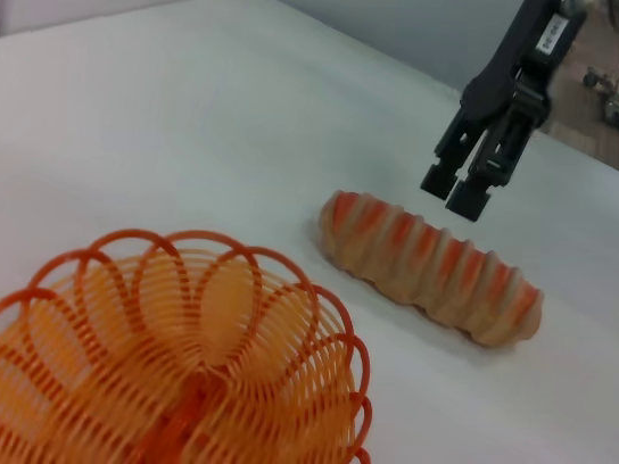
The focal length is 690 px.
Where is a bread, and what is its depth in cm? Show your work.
Location: (384, 245)
Endpoints: (321, 215), (539, 324)
Apparent size = sqrt((539 - 321)**2 + (324 - 215)**2) = 244 px
Real size ~ 13.6 cm
Distance from the camera = focal length * real size / apparent size = 690 * 13.6 / 244 = 38.5 cm
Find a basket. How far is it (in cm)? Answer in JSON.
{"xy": [176, 353], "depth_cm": 28.8}
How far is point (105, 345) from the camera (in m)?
0.274
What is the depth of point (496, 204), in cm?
56.2
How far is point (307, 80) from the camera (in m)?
0.637
